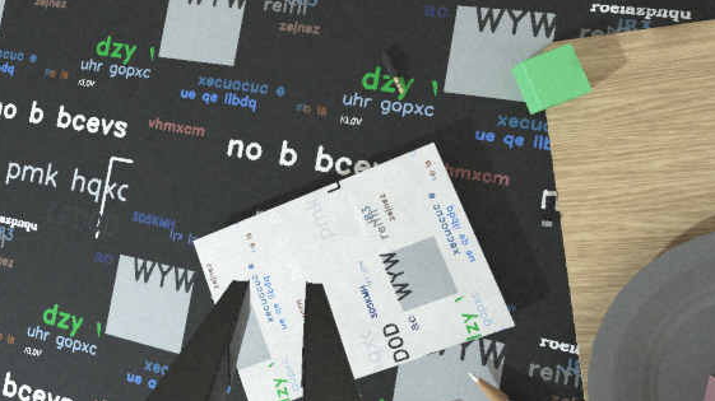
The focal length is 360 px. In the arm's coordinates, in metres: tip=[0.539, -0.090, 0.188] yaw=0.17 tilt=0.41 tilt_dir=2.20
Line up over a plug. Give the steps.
Plug: pixel (391, 70)
Going straight down, the gripper lands at: (318, 255)
Offset right in the image ≈ 0.051 m
Offset up in the image ≈ 0.142 m
Image right, in the arm's axes = (cos(yaw), sin(yaw)) = (cos(0.17), sin(0.17)) = (0.986, 0.169)
Image up, in the arm's axes = (-sin(yaw), cos(yaw)) = (-0.169, 0.986)
Move = offset right · image right + offset up · image up = 0.051 · (0.986, 0.169) + 0.142 · (-0.169, 0.986) = (0.026, 0.149) m
Target = tip + move = (0.539, -0.090) + (0.026, 0.149) = (0.565, 0.059) m
Length of the move = √(0.026² + 0.149²) = 0.151 m
Lined up before the move (within 0.02 m)? 0.151 ≥ 0.02, so no
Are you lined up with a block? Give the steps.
Block: pixel (551, 78)
Going straight down, the gripper lands at: (318, 255)
Offset right in the image ≈ 0.158 m
Offset up in the image ≈ 0.131 m
Image right, in the arm's axes = (cos(yaw), sin(yaw)) = (cos(0.17), sin(0.17)) = (0.986, 0.169)
Image up, in the arm's axes = (-sin(yaw), cos(yaw)) = (-0.169, 0.986)
Move = offset right · image right + offset up · image up = 0.158 · (0.986, 0.169) + 0.131 · (-0.169, 0.986) = (0.134, 0.156) m
Target = tip + move = (0.539, -0.090) + (0.134, 0.156) = (0.673, 0.066) m
Length of the move = √(0.134² + 0.156²) = 0.206 m
Lined up (within 0.02 m)? 0.206 ≥ 0.02, so no
